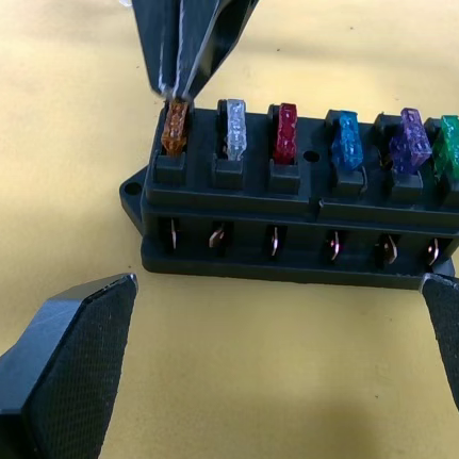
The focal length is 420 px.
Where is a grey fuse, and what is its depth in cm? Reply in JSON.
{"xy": [235, 128], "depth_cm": 11.8}
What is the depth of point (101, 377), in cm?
7.9
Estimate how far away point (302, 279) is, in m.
0.14
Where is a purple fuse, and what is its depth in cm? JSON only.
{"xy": [409, 144], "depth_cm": 11.9}
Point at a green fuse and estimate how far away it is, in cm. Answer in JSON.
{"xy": [448, 149], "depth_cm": 12.0}
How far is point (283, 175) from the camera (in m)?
0.12
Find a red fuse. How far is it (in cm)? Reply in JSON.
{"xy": [283, 132], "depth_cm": 11.7}
